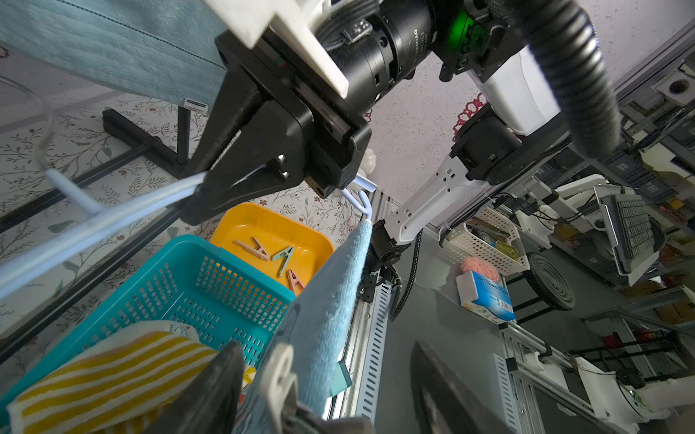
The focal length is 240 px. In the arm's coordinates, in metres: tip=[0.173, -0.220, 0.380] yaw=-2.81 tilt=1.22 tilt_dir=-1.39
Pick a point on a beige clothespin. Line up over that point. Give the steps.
Beige clothespin: pixel (259, 252)
Where the gripper would land: (227, 418)
Gap right in the picture ≈ -0.008 m, after correcting for the viewing angle (in raw pixels, the point is right of the landing spot)
Gap up in the picture ≈ 0.257 m
Picture right, in the arm's axes = (cos(yaw), sin(yaw)) = (cos(-2.81), sin(-2.81)) = (-0.946, -0.326)
Picture up, in the arm's axes = (-sin(yaw), cos(yaw)) = (0.326, -0.946)
Move = gap right · picture right + gap up · picture up = -0.008 · (-0.946, -0.326) + 0.257 · (0.326, -0.946) = (0.091, -0.241) m
Goal = tip + move = (0.173, -0.220) + (0.091, -0.241) = (0.264, -0.461) m
Length of the move = √(0.091² + (-0.241)²) = 0.258 m
Lined up before moving (within 0.02 m)? 0.258 ≥ 0.02, so no
